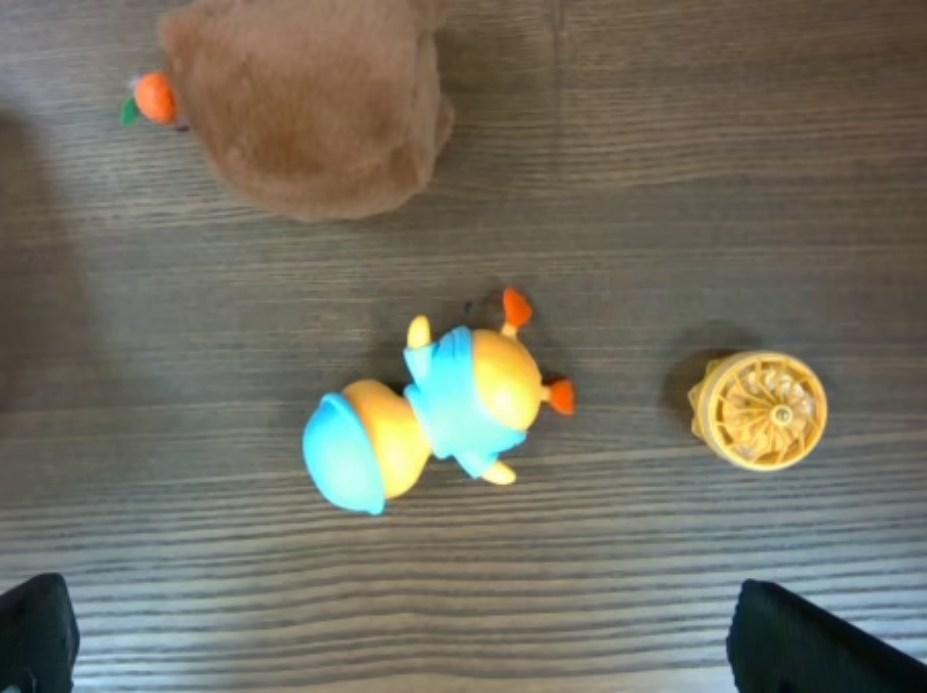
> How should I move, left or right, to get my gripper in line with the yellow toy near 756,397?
right
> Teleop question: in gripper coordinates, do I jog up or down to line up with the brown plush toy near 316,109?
up
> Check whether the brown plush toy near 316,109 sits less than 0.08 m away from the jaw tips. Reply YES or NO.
NO
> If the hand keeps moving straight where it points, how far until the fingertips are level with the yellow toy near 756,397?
17.6 cm
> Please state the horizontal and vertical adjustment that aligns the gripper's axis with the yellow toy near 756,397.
right 14.5 cm and down 5.6 cm
